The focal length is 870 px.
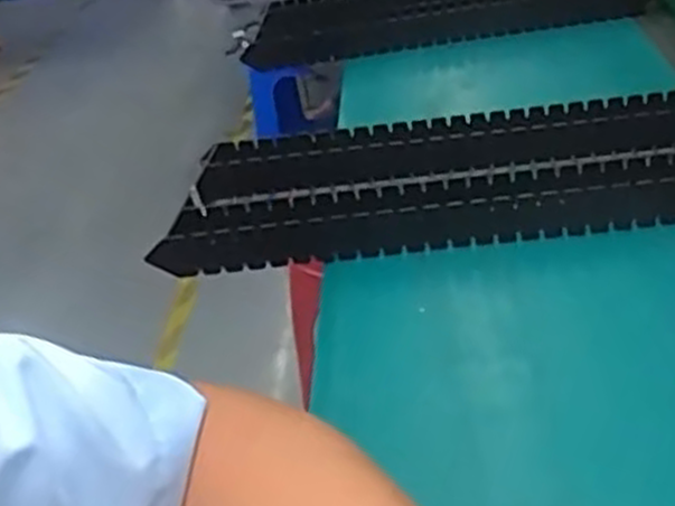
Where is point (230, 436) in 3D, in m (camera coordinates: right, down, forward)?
(-0.041, 0.073, 0.374)

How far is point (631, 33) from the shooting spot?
819 mm

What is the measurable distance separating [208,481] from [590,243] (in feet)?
0.95

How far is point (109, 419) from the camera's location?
351mm

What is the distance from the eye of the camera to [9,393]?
32.8 cm

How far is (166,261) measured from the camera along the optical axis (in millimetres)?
615

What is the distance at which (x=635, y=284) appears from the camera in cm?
48.6

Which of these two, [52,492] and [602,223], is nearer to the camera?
[52,492]

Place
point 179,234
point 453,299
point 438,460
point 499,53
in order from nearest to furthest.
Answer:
point 438,460
point 453,299
point 179,234
point 499,53

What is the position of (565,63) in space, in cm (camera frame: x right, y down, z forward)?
(21.8, -18.1, 80.3)

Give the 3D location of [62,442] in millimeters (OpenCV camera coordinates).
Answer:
(-94, 66, 338)

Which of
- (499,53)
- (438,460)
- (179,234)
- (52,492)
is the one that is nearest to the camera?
(52,492)

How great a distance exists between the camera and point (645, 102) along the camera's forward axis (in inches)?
24.55

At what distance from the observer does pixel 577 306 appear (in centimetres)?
48.3

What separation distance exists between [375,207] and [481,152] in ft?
0.35

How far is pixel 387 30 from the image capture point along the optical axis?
2.927ft

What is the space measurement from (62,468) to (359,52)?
640mm

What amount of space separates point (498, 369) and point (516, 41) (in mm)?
480

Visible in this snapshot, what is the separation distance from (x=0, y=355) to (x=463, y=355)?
24.3 centimetres

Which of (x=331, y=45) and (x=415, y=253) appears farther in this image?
(x=331, y=45)

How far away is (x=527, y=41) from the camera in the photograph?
84.6 cm

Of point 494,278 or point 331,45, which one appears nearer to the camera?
point 494,278

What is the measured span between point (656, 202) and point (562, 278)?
0.283 feet
